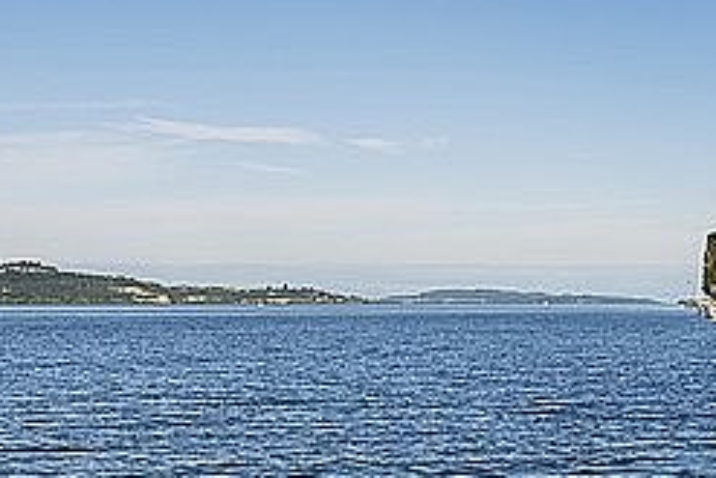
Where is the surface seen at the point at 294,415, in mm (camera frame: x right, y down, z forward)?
(-2149, 5995, 56074)

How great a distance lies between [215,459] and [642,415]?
709 inches

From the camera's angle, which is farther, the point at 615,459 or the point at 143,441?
the point at 143,441

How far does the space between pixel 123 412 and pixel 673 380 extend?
2984 cm

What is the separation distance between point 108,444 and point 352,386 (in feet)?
99.5

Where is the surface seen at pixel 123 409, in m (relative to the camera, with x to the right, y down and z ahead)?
(-8.24, 6.07, 59.23)

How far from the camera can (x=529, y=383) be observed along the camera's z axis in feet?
250

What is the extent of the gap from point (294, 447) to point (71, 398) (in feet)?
79.9

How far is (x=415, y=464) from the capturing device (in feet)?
126

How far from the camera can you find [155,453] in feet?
140

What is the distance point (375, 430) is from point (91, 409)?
46.8 ft

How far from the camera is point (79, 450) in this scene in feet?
143

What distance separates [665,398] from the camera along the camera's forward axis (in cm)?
6313

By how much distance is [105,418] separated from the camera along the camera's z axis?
5489 centimetres

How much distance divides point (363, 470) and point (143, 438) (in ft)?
37.7

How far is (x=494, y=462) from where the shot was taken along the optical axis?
1537 inches

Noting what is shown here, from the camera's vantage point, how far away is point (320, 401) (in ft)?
211

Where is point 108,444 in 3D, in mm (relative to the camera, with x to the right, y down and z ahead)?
(-6683, 5577, 45230)

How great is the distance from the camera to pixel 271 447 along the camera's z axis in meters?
43.9
